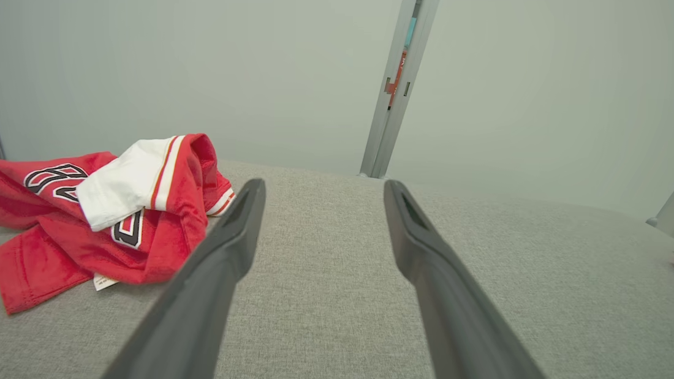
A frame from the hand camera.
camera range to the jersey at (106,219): 218 mm
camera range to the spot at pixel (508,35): 705 mm
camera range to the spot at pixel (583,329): 296 mm
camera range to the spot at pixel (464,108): 779 mm
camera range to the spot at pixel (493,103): 781 mm
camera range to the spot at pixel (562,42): 725 mm
